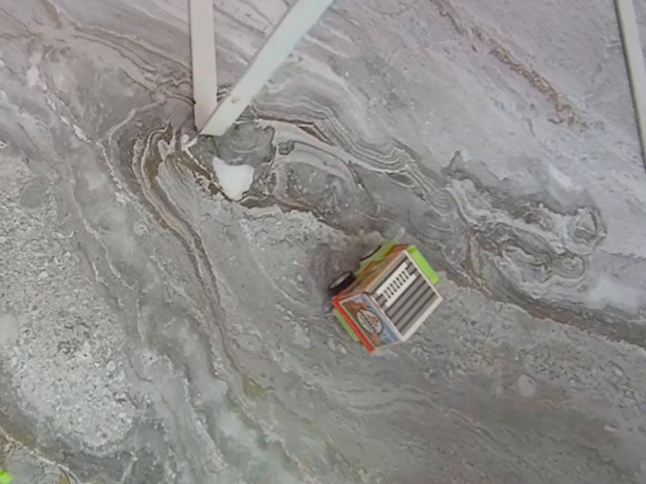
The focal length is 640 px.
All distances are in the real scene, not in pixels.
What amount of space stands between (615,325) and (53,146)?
1.022 ft

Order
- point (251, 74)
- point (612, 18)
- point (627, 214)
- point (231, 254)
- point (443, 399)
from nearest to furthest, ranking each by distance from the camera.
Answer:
point (251, 74) < point (231, 254) < point (443, 399) < point (627, 214) < point (612, 18)

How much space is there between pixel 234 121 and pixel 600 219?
0.23 meters

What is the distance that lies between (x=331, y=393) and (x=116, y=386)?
101mm

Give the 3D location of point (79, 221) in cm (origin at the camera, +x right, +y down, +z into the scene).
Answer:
(-10.3, -0.9, 25.8)

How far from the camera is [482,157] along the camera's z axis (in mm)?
391

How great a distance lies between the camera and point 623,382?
15.79 inches

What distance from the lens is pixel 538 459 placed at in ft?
1.17

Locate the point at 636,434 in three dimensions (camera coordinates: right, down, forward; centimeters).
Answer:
(15.1, 9.5, 39.6)

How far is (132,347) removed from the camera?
0.26 m

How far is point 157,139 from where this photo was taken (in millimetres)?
288

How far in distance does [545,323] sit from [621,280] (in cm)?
6.2

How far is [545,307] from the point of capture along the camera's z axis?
1.268 feet

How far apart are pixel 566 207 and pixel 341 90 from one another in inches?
5.70

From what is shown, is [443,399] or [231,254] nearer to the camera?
[231,254]

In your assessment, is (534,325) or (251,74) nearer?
(251,74)

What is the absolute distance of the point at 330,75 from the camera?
1.151 feet

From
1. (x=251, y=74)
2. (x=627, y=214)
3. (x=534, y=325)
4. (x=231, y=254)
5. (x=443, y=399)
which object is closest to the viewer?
(x=251, y=74)

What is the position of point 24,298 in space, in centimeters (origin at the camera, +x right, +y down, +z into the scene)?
(-12.0, 2.1, 23.7)

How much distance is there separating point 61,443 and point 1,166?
0.11 m

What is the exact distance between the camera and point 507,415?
1.162 feet

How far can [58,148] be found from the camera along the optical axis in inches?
10.27

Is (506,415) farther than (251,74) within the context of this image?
Yes
